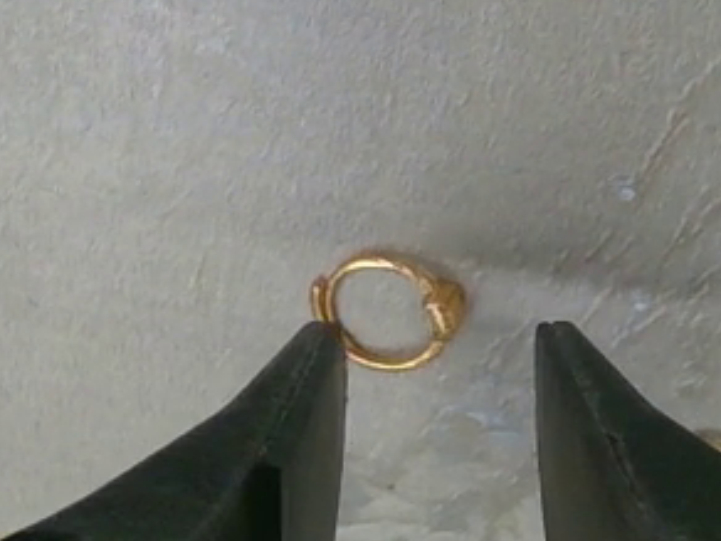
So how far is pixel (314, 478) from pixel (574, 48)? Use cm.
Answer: About 7.1 centimeters.
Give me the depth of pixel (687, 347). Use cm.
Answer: About 16.5 centimeters.
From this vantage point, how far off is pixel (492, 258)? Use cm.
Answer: About 16.5 centimeters.
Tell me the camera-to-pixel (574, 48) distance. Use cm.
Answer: About 14.6 centimeters.
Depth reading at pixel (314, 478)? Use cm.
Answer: About 11.0 centimeters.
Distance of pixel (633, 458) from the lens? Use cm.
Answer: About 9.3 centimeters.
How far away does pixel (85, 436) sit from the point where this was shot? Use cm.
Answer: About 20.6 centimeters.
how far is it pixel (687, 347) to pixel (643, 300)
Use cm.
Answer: About 1.1 centimeters.
